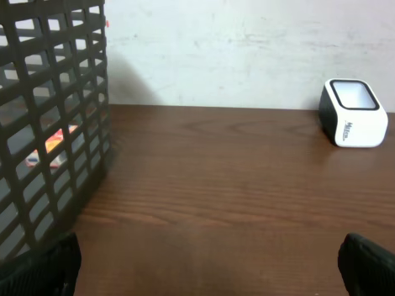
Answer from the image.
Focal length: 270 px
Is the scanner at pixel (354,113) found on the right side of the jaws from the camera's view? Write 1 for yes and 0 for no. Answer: 1
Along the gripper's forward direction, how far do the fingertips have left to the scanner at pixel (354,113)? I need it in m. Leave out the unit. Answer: 0.365
